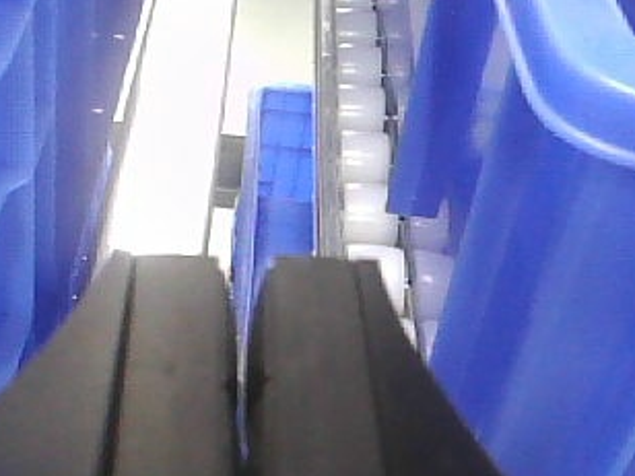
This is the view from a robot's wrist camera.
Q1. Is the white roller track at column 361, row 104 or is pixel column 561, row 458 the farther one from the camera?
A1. The white roller track at column 361, row 104

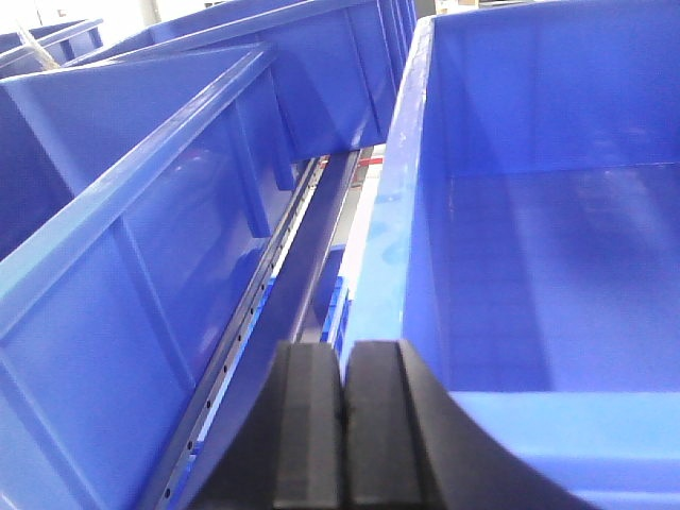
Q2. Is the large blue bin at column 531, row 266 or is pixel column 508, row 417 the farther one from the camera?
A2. The large blue bin at column 531, row 266

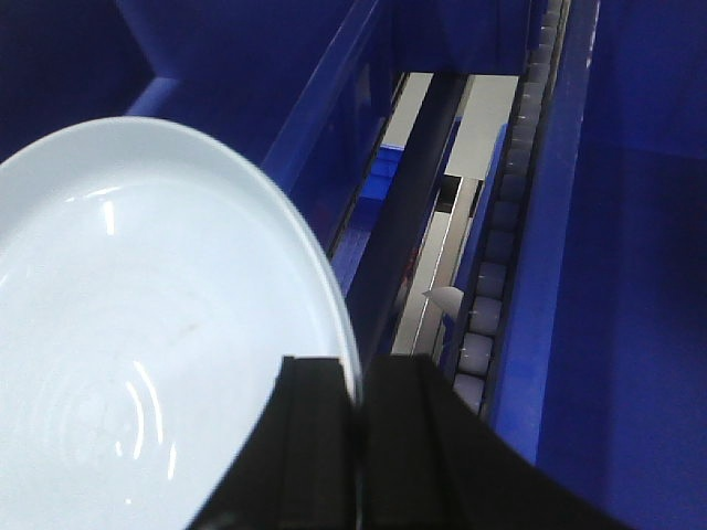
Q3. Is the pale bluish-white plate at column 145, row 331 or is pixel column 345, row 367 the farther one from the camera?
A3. The pale bluish-white plate at column 145, row 331

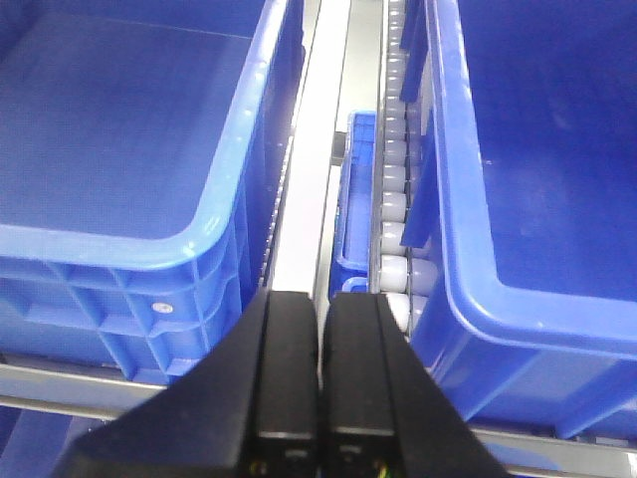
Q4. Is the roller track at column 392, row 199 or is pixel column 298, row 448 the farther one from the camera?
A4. The roller track at column 392, row 199

